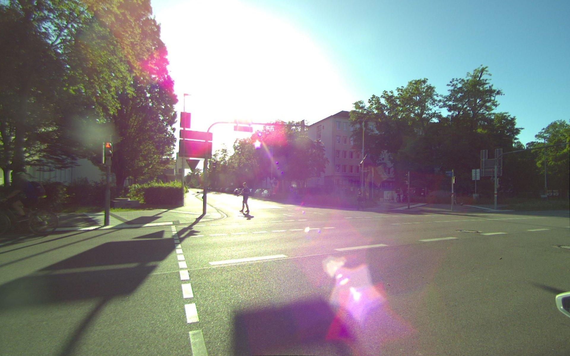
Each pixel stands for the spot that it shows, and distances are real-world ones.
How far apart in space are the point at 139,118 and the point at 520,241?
30.0 meters

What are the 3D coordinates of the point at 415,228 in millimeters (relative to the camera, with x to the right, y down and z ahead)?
(4351, 1569, 9905)

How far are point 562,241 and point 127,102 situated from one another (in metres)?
25.7

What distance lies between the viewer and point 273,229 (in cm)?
941

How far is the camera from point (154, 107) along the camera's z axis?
2450cm

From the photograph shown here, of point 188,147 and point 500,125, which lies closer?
point 188,147

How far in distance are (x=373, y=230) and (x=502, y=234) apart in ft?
12.1

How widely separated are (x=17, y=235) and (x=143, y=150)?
20.3 metres

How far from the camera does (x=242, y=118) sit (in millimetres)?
18523

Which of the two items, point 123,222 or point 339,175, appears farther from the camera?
point 339,175

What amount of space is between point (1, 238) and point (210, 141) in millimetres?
11344

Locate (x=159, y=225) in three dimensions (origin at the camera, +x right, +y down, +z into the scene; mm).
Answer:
(-4636, 1581, 10609)

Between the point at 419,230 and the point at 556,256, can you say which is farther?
the point at 419,230

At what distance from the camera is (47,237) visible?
25.0 ft

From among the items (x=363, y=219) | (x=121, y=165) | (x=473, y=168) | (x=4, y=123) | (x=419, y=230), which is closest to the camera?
(x=419, y=230)

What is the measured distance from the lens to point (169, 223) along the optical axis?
445 inches

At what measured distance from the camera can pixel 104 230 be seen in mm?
9127

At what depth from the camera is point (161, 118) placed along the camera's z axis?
2619 centimetres

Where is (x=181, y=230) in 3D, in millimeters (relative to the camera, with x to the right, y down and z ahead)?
(-3346, 1521, 9283)

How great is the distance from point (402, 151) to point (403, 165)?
1.90m

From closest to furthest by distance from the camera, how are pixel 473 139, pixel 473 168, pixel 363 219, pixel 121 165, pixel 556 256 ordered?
pixel 556 256 → pixel 363 219 → pixel 121 165 → pixel 473 168 → pixel 473 139

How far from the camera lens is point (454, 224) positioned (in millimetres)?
11240

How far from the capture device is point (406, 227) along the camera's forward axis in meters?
10.2
